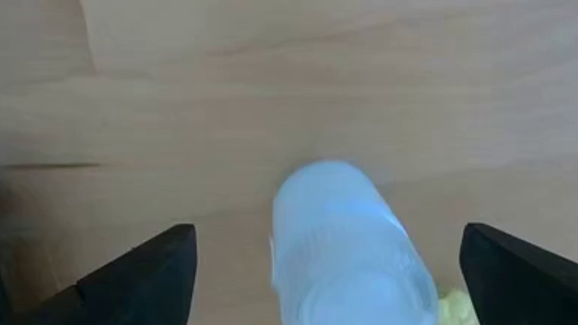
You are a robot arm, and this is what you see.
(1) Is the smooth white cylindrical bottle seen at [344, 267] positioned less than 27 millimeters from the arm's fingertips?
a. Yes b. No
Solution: a
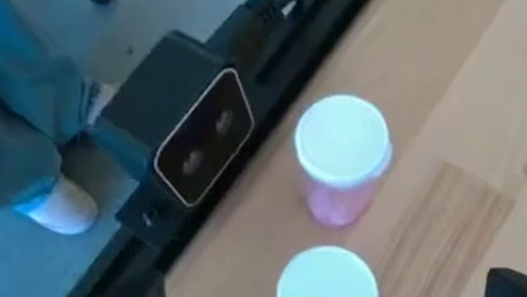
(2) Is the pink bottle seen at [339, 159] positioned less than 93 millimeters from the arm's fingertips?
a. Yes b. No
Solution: a
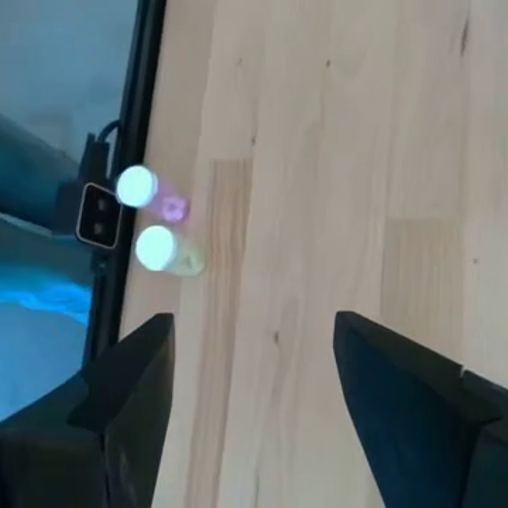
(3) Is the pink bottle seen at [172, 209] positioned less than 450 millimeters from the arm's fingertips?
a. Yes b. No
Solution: a
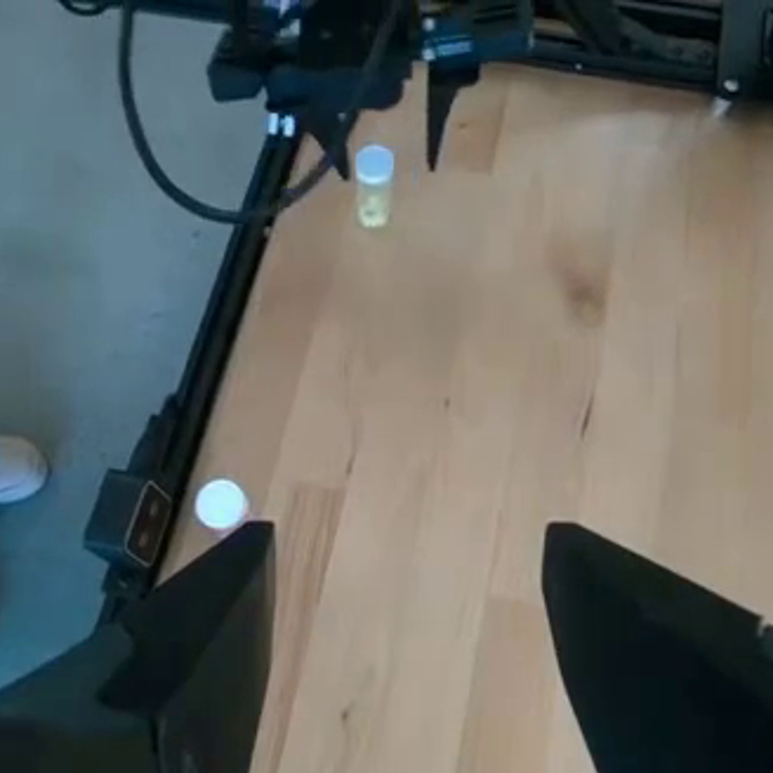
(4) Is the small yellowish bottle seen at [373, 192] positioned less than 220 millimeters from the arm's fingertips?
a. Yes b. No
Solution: b
